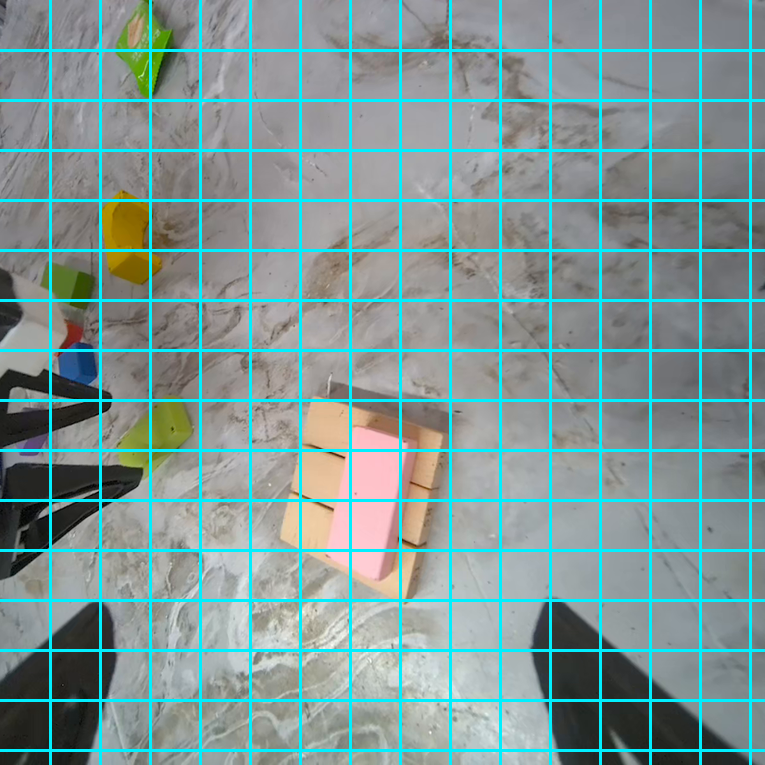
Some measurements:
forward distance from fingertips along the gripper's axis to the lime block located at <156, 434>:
7.4 inches
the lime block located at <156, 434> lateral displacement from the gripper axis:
left 4.5 inches
